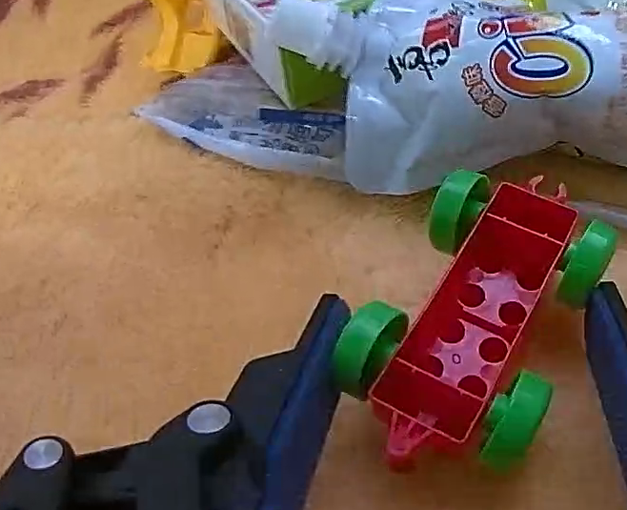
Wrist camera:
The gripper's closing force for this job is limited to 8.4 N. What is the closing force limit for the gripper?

The closing force limit is 8.4 N.

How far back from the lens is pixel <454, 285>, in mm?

119

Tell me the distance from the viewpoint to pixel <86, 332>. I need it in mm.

167

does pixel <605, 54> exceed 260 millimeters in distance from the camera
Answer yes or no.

no

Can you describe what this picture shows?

A black gripper is open around a red toy vehicle with green wheels on an orange patterned cloth, with a white spouted pouch and other packaging behind it.

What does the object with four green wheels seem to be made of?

Plastic

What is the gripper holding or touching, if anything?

Possibly touching a toy vehicle's green wheel

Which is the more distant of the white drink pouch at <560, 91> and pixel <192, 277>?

pixel <192, 277>

